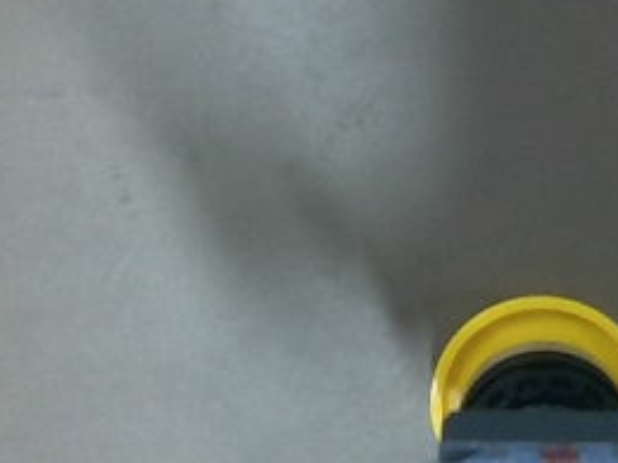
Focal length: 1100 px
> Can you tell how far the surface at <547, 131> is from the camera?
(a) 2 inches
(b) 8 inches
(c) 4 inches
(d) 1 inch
(b) 8 inches
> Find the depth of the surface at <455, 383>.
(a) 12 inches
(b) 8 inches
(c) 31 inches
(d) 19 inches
(b) 8 inches
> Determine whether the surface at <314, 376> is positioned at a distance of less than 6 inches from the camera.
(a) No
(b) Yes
(a) No
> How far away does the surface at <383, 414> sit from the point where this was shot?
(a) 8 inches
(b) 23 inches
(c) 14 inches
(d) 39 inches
(a) 8 inches
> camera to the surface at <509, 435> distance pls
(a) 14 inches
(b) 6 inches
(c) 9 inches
(b) 6 inches
